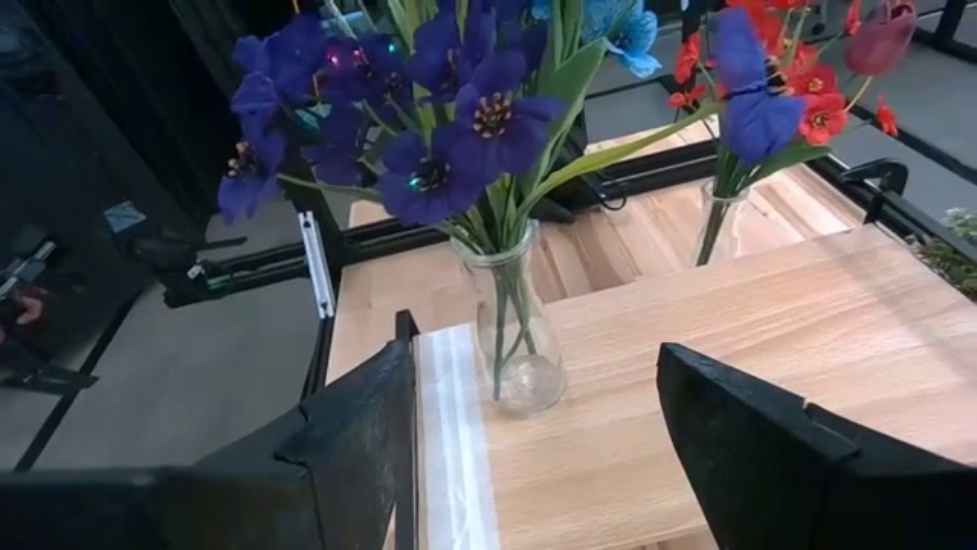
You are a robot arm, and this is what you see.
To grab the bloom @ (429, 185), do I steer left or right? left
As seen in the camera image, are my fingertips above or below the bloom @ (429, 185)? below
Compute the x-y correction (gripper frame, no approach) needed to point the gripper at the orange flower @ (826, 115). right by 23.5 centimetres; up by 3.9 centimetres
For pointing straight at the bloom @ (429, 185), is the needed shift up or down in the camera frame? up
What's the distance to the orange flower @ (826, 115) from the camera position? approx. 36.8 centimetres
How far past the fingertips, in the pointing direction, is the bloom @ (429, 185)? approx. 6.4 centimetres
